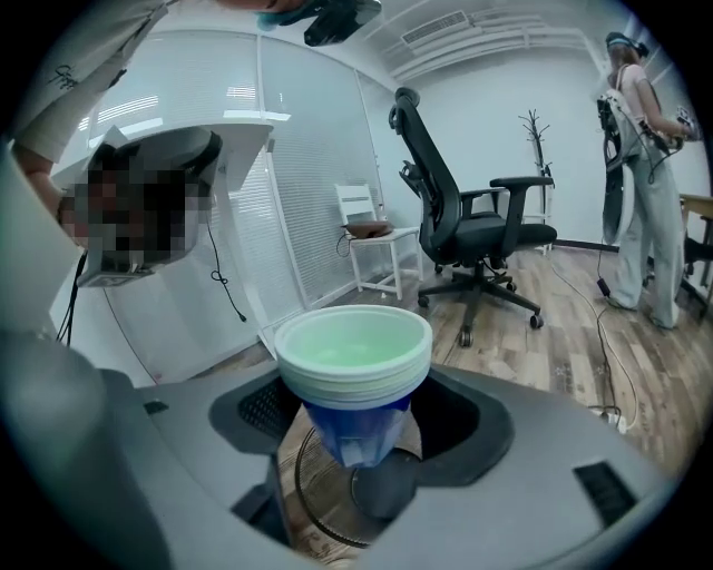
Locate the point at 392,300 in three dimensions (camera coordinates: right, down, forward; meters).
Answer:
(0.243, 0.145, 1.116)

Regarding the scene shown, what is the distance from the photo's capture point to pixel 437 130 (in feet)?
5.92

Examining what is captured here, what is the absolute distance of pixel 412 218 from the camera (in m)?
2.06

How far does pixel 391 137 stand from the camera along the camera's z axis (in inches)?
63.27

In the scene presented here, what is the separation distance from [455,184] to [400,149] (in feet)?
5.94

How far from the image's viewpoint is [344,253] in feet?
4.41

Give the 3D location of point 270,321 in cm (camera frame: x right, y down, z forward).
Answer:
(-55.4, 27.2, 97.9)

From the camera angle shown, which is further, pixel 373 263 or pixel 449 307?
pixel 373 263

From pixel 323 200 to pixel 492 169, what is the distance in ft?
7.37

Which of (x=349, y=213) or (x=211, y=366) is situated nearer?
(x=211, y=366)

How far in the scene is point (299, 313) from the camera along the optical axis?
1.11 metres

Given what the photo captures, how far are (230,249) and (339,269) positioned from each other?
0.86 m

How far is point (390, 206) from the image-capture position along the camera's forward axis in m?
1.70

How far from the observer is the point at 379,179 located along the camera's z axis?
1.53m

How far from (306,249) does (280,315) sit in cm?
47.6

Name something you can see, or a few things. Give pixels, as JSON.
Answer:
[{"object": "paper cups", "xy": [351, 354]}]

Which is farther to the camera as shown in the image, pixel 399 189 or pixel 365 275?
pixel 399 189

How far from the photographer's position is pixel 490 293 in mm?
710
